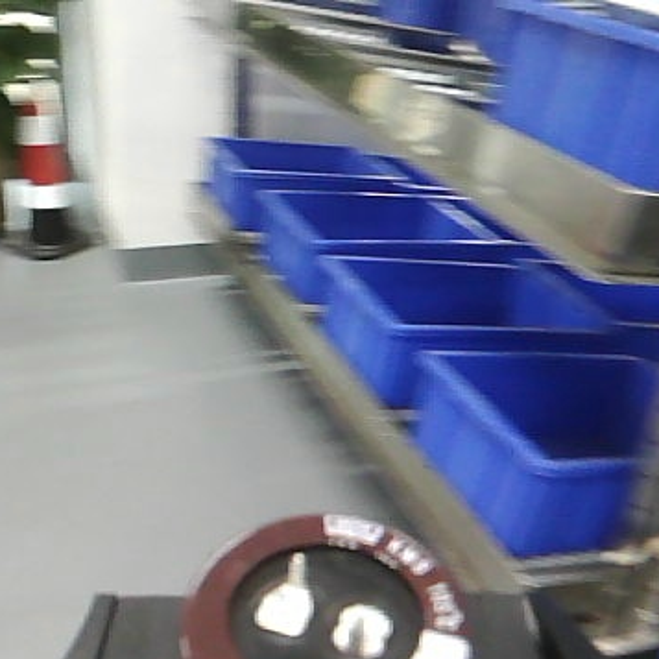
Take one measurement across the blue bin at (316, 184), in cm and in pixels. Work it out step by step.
True span ~ 48.7 cm
Opposite edges: (211, 184), (397, 184)
Span in the image = 397 - 211 = 186 px
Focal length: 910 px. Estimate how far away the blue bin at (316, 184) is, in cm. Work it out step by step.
Depth = focal length * true span / span in the image = 910 * 48.7 / 186 = 238.3 cm
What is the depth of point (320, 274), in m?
1.82
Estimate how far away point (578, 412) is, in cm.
157.6
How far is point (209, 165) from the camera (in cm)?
244.8
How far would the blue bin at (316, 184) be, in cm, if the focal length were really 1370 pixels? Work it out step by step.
Depth = focal length * true span / span in the image = 1370 * 48.7 / 186 = 358.7 cm
